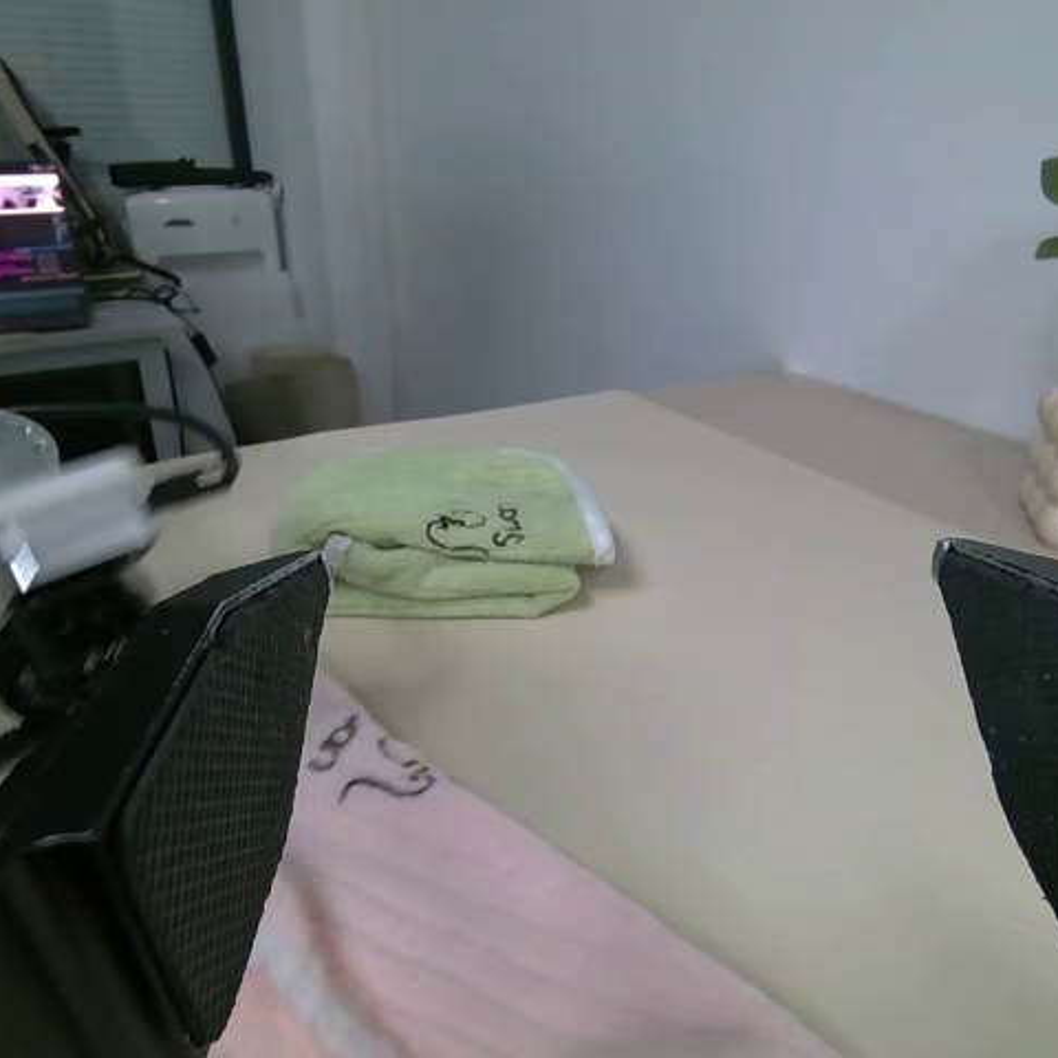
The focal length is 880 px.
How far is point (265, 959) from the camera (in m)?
0.246
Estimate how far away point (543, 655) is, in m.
0.404
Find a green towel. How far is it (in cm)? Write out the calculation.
Location: (455, 534)
Edge pixels: (278, 533), (611, 533)
Size in the image = 611 - 278 = 333 px
Actual size ≈ 16.8 cm
Depth = focal length × actual size / size in the image = 880 × 16.8 / 333 = 44.4 cm
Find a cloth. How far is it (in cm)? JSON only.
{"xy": [430, 931], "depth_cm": 25.2}
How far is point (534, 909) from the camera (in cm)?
26.0
